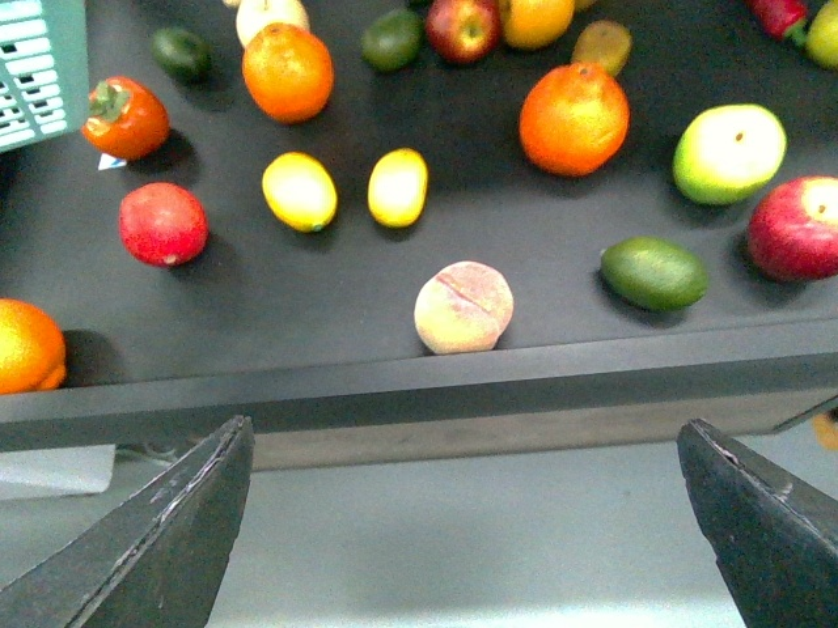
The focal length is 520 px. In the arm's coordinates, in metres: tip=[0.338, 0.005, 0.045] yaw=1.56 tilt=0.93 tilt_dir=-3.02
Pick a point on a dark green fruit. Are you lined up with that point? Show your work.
Dark green fruit: pixel (654, 274)
Spot straight below the gripper: (497, 510)
Offset right in the picture ≈ 0.125 m
Offset up in the picture ≈ 0.168 m
Picture right, in the arm's axes = (cos(yaw), sin(yaw)) = (cos(1.56), sin(1.56)) = (0.011, 1.000)
Picture up, in the arm's axes = (-sin(yaw), cos(yaw)) = (-1.000, 0.011)
Move = offset right × picture right + offset up × picture up = 0.125 × (0.011, 1.000) + 0.168 × (-1.000, 0.011) = (-0.167, 0.127) m
Target = tip + move = (0.338, 0.005) + (-0.167, 0.127) = (0.171, 0.132) m
Distance to move = √((-0.167)² + 0.127²) = 0.210 m
Lined up (within 0.02 m)? 0.210 ≥ 0.02, so no
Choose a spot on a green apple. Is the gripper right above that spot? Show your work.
Green apple: pixel (729, 153)
Spot straight below the gripper: (497, 510)
Offset right in the picture ≈ 0.200 m
Offset up in the picture ≈ 0.271 m
Picture right, in the arm's axes = (cos(yaw), sin(yaw)) = (cos(1.56), sin(1.56)) = (0.011, 1.000)
Picture up, in the arm's axes = (-sin(yaw), cos(yaw)) = (-1.000, 0.011)
Move = offset right × picture right + offset up × picture up = 0.200 × (0.011, 1.000) + 0.271 × (-1.000, 0.011) = (-0.269, 0.203) m
Target = tip + move = (0.338, 0.005) + (-0.269, 0.203) = (0.069, 0.208) m
Distance to move = √((-0.269)² + 0.203²) = 0.337 m
Lined up (within 0.02 m)? 0.337 ≥ 0.02, so no
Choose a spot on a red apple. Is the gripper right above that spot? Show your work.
Red apple: pixel (795, 229)
Spot straight below the gripper: (497, 510)
Offset right in the picture ≈ 0.227 m
Offset up in the picture ≈ 0.193 m
Picture right, in the arm's axes = (cos(yaw), sin(yaw)) = (cos(1.56), sin(1.56)) = (0.011, 1.000)
Picture up, in the arm's axes = (-sin(yaw), cos(yaw)) = (-1.000, 0.011)
Move = offset right × picture right + offset up × picture up = 0.227 × (0.011, 1.000) + 0.193 × (-1.000, 0.011) = (-0.191, 0.229) m
Target = tip + move = (0.338, 0.005) + (-0.191, 0.229) = (0.147, 0.234) m
Distance to move = √((-0.191)² + 0.229²) = 0.298 m
Lined up (within 0.02 m)? 0.298 ≥ 0.02, so no
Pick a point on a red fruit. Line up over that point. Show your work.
Red fruit: pixel (164, 223)
Spot straight below the gripper: (497, 510)
Offset right in the picture ≈ -0.278 m
Offset up in the picture ≈ 0.234 m
Picture right, in the arm's axes = (cos(yaw), sin(yaw)) = (cos(1.56), sin(1.56)) = (0.011, 1.000)
Picture up, in the arm's axes = (-sin(yaw), cos(yaw)) = (-1.000, 0.011)
Move = offset right × picture right + offset up × picture up = -0.278 × (0.011, 1.000) + 0.234 × (-1.000, 0.011) = (-0.237, -0.275) m
Target = tip + move = (0.338, 0.005) + (-0.237, -0.275) = (0.101, -0.270) m
Distance to move = √((-0.237)² + (-0.275)²) = 0.363 m
Lined up to begin with (within 0.02 m)? 0.363 ≥ 0.02, so no
